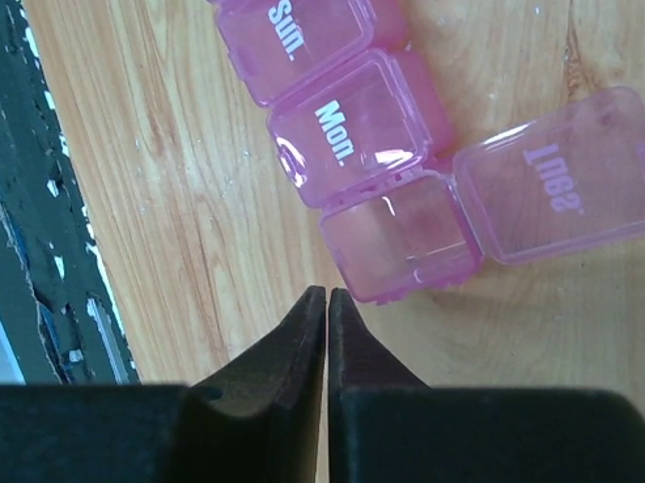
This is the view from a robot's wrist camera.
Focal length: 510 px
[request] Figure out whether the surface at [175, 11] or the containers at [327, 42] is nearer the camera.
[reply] containers at [327, 42]
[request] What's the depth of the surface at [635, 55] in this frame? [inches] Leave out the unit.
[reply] 4.0
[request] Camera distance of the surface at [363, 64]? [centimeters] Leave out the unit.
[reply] 11.2
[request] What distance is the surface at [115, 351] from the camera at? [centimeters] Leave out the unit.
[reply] 26.3
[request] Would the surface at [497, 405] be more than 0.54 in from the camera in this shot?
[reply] Yes.
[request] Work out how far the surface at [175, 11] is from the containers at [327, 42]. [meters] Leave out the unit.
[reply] 0.074
